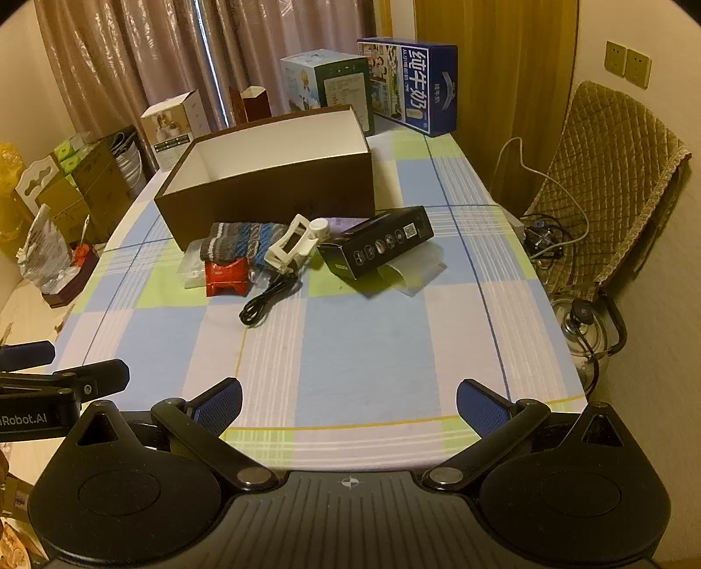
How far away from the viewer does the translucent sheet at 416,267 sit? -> 0.394 meters
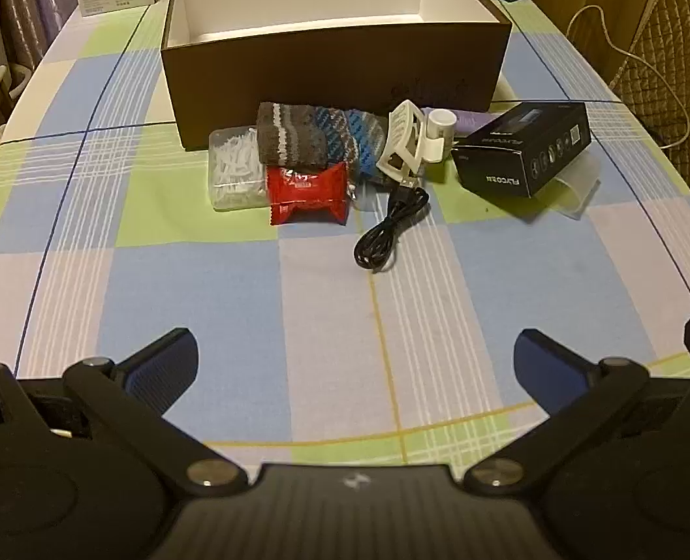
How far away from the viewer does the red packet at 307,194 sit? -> 0.394 meters
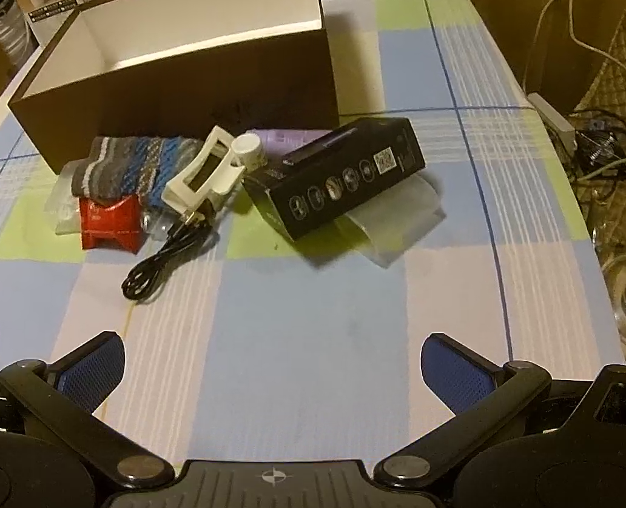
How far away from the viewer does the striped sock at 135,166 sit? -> 0.396 meters
